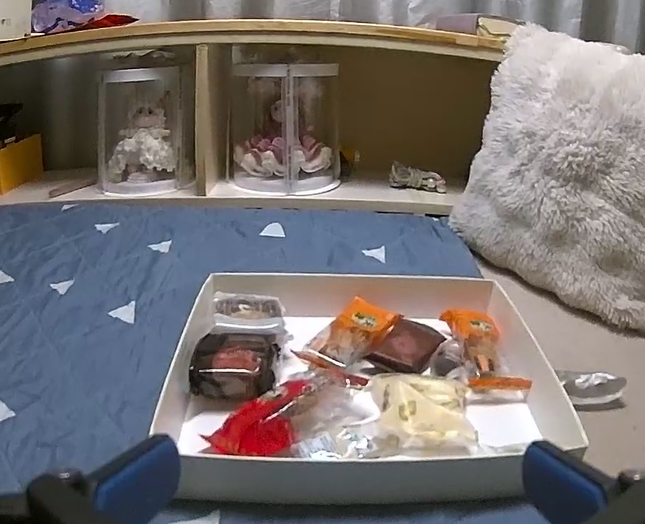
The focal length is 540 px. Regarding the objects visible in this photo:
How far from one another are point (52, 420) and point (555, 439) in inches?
16.72

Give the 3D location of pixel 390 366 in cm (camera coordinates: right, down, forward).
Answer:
(6.3, 9.6, 48.6)

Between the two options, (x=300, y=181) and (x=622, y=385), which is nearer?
(x=622, y=385)

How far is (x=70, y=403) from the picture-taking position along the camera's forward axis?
431 millimetres

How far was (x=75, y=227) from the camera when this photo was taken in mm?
733

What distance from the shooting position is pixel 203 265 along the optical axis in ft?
2.178

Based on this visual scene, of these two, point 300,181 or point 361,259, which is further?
point 300,181

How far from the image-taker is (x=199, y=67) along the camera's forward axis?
77.1 centimetres

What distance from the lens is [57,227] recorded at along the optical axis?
73.5cm

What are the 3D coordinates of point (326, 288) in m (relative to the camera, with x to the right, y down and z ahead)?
(0.004, 0.029, 0.576)

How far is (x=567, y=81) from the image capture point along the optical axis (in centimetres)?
62.9

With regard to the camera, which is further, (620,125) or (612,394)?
(620,125)

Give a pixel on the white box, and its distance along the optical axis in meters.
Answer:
(353, 479), 0.334 meters

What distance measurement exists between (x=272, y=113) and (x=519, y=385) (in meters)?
0.604

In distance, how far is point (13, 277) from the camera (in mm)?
605

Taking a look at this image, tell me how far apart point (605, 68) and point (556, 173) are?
0.540 feet

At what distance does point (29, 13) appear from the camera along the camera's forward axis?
36.84 inches

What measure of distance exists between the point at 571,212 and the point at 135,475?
0.630 m
